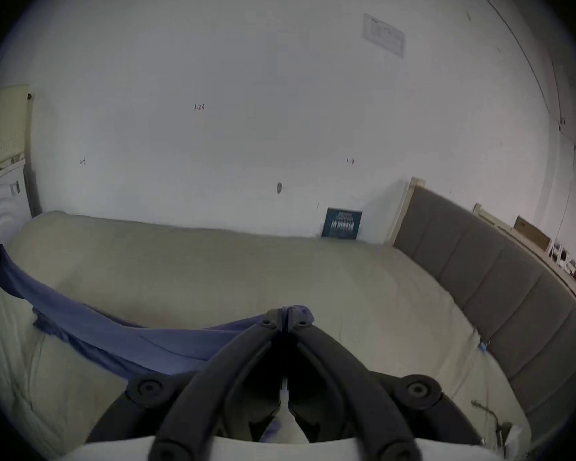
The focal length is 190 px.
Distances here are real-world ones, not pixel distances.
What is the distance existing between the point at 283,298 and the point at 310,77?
74.5cm

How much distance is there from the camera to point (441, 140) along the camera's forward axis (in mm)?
712

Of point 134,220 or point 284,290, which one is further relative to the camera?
point 134,220

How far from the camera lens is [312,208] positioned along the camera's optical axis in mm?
793

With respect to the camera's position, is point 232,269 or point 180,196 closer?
point 232,269

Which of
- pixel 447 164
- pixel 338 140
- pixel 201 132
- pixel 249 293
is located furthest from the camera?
pixel 447 164

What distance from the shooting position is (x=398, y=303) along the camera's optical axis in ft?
1.525

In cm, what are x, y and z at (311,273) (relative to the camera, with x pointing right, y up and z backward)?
(7.1, -13.1, -56.9)

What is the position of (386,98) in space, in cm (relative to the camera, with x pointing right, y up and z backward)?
(41.7, 55.4, -61.2)

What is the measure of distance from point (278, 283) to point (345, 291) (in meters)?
0.188

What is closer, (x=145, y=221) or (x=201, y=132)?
(x=201, y=132)

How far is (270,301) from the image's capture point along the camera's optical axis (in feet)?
1.449

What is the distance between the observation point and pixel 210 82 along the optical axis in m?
0.517

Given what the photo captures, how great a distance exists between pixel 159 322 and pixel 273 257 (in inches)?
15.57

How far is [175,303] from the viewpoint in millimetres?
373

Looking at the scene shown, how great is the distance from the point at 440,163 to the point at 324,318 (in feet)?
3.228

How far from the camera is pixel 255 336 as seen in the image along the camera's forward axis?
8.0cm

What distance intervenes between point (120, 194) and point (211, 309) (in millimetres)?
712

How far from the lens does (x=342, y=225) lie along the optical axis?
0.848 meters

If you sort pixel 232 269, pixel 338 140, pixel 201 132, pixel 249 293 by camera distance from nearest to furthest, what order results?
pixel 249 293 < pixel 232 269 < pixel 201 132 < pixel 338 140

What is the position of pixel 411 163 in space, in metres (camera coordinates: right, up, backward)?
(0.584, 0.317, -0.750)

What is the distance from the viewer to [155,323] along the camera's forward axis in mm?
307

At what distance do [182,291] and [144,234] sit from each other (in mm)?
368
